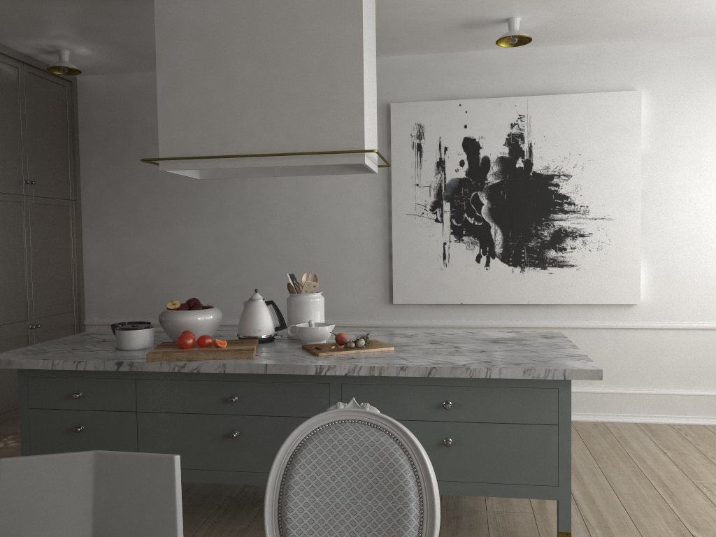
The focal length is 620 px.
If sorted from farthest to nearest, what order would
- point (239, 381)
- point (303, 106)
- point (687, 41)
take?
point (687, 41)
point (303, 106)
point (239, 381)

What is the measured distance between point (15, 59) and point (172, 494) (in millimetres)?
3595

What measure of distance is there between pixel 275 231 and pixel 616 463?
251 cm

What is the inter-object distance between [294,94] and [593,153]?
216 cm

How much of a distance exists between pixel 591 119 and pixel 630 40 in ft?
1.75

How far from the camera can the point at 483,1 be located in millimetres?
3159

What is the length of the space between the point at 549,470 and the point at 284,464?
1288mm

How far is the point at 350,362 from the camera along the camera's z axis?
226 centimetres

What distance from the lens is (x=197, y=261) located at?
4352mm

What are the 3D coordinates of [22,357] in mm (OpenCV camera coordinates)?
(-1332, 354, 2463)

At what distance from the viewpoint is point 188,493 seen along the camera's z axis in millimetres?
2887

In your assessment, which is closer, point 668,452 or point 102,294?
point 668,452

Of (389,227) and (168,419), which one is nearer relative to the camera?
(168,419)

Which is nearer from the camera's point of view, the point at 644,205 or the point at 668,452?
the point at 668,452

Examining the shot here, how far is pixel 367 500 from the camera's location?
123cm

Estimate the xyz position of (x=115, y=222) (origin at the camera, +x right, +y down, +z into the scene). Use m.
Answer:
(-1.74, -0.33, 4.44)

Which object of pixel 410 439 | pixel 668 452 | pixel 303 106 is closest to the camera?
pixel 410 439

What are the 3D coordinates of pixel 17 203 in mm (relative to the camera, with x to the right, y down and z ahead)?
(-2127, -408, 3869)

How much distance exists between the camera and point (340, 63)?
8.31 feet

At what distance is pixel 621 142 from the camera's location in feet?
12.6

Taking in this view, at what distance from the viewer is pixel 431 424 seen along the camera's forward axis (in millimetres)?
2268

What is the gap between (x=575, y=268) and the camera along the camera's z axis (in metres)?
3.91

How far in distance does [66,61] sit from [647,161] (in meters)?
3.65
